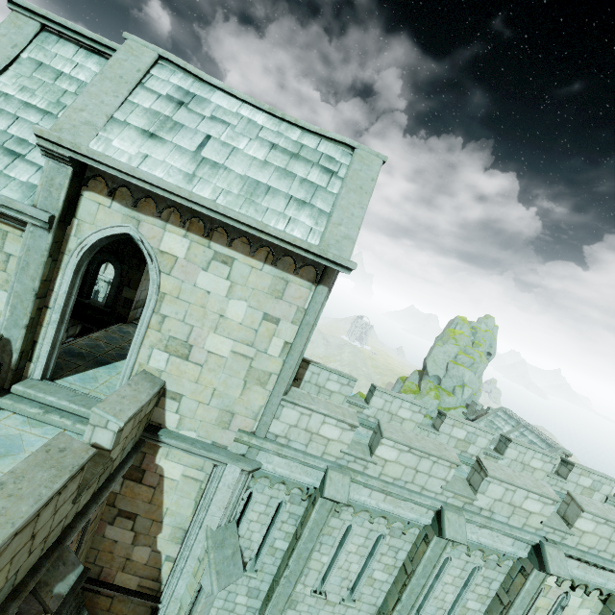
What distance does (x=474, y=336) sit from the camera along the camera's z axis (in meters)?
55.7

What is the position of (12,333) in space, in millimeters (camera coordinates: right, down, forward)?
(-6634, 595, 6926)

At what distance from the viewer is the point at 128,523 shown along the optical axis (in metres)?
8.23

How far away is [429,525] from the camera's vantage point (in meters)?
8.62

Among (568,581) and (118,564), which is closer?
(118,564)

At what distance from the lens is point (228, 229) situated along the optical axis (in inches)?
278

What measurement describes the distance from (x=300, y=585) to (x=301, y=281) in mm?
8963

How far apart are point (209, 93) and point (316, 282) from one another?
5113mm

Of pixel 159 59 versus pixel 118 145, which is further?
pixel 159 59

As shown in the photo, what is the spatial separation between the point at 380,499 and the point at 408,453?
155cm

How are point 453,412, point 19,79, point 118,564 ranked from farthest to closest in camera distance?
point 453,412, point 118,564, point 19,79

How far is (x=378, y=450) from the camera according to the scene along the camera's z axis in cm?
823

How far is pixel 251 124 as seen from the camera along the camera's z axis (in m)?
7.29

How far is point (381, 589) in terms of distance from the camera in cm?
922

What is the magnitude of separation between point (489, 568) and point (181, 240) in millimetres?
12805

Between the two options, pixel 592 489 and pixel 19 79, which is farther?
pixel 592 489

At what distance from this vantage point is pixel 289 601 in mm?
8414

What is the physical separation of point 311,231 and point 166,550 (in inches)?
368

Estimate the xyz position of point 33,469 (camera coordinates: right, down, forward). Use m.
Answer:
(-3.69, 2.18, 4.14)

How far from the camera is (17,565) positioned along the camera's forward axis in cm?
395

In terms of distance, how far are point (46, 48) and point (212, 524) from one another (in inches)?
506

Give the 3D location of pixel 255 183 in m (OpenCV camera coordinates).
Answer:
(-1.16, -2.76, 6.83)

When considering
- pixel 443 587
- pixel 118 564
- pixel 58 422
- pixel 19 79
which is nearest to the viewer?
pixel 58 422
